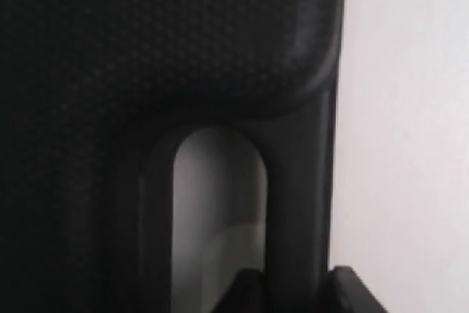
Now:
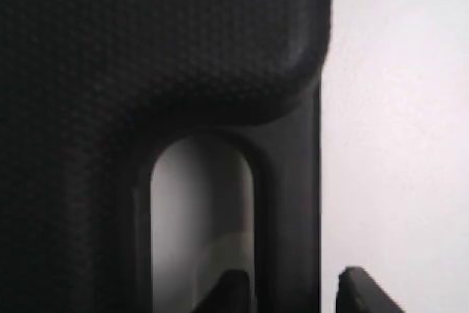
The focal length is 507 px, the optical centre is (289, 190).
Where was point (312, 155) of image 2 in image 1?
moved
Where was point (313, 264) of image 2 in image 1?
moved
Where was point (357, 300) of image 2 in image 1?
on the gripper
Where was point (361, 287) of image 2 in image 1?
on the gripper
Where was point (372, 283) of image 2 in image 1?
on the gripper
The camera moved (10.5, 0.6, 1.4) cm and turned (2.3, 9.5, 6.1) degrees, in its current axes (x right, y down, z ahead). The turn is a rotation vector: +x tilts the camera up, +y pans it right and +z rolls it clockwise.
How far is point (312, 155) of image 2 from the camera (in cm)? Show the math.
Same point in image 1: it moved, so can't triangulate
Depth ≈ 10.4 cm
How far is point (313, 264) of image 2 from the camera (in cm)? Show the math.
Same point in image 1: it moved, so can't triangulate
Depth ≈ 10.5 cm
